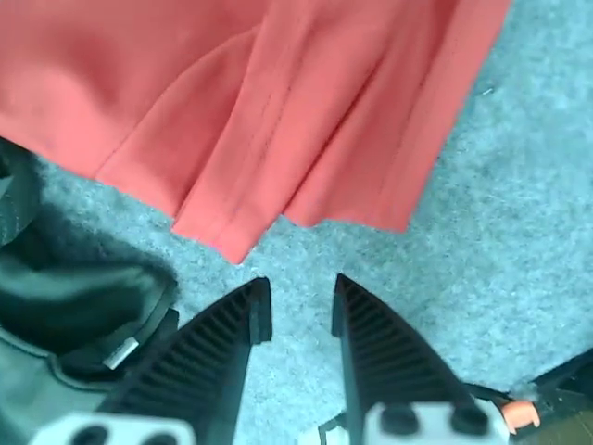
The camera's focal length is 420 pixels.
**Question:** I need to know: is point x=267, y=264 nearer the camera than point x=44, y=36 is?
**Answer:** No.

**Question:** Depth reading at the dark shirt at x=56, y=306?
**Answer:** 16.6 centimeters.

**Question:** Report the point-to-point distance between the dark shirt at x=56, y=306 and point x=127, y=167.
**Answer:** 6.5 centimeters.

**Question:** Which object, point x=288, y=388 or point x=36, y=116, has more distance to the camera?
**Answer:** Point x=288, y=388.

**Question:** How far does point x=433, y=282 lie from the point of view of this shot?
**Answer:** 19.9 centimeters.

**Question:** Which object has the greater depth, point x=527, y=376 or point x=127, y=167?
**Answer:** Point x=527, y=376.

**Question:** Checking: how far is point x=288, y=388 from point x=267, y=264?
**Answer:** 7.7 centimeters.

**Question:** Estimate how far point x=527, y=376 lies from point x=433, y=282 in the physical scene.
**Answer:** 9.0 centimeters.

